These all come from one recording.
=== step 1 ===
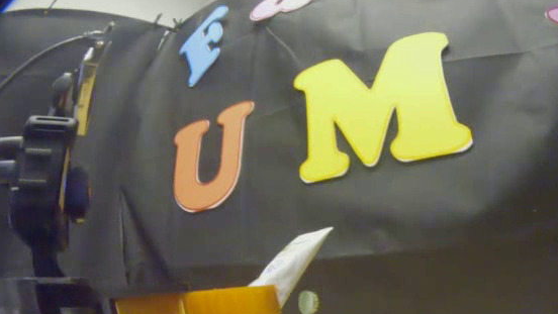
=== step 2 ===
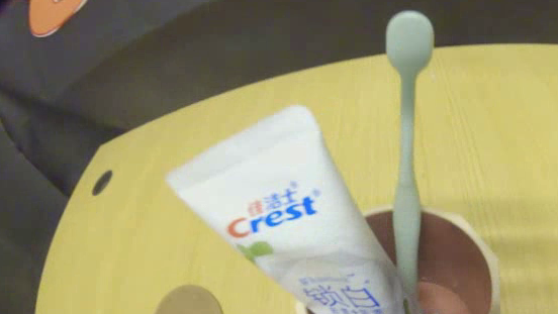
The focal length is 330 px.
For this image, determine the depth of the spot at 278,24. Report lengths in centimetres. 40.8
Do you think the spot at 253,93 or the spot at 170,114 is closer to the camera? spot at 253,93
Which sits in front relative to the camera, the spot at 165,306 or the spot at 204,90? spot at 165,306
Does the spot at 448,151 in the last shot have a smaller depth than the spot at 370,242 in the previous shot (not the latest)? Yes.
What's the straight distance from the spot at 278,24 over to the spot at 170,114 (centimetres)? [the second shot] 25.8
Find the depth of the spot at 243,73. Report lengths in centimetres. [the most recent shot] 47.7
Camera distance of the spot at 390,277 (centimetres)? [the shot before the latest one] 49.4
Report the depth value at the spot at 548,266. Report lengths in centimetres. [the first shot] 33.8
